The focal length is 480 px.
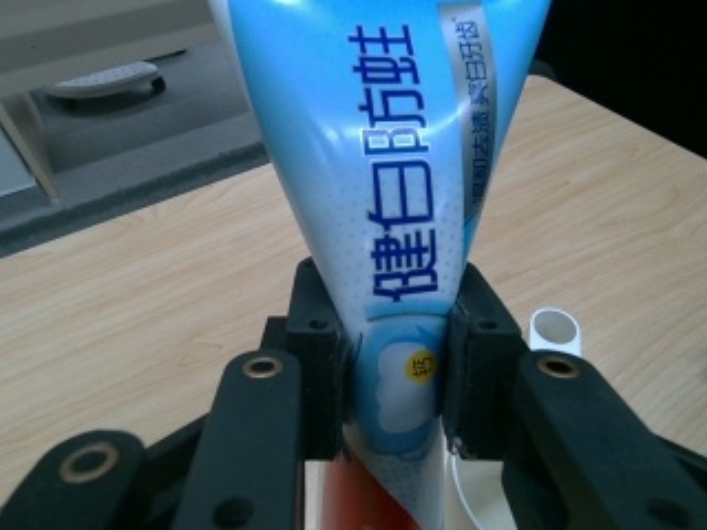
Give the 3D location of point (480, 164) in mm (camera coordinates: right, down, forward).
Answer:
(22, -17, 84)

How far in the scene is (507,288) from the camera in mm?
370

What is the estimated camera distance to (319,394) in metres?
0.080

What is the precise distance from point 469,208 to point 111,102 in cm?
203.6

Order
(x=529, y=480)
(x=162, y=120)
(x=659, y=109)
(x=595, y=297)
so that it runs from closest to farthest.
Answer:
(x=529, y=480), (x=595, y=297), (x=659, y=109), (x=162, y=120)

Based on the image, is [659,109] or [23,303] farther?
[659,109]

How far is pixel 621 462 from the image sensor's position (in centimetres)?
5.5

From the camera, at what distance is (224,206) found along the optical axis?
445mm

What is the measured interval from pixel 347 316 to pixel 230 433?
32 mm

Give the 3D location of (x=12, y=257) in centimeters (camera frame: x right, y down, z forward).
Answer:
(-30.1, -0.7, 40.8)

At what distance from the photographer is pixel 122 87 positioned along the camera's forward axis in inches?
67.05

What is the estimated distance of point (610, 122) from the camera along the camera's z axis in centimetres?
52.1

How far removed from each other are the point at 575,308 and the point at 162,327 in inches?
12.01

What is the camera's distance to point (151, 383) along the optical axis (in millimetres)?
322

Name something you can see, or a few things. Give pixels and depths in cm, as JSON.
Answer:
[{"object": "blue toothpaste tube", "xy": [385, 186], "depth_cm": 7.9}]

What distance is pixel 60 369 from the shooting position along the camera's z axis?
33.0 cm

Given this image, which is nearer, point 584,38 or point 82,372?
point 82,372
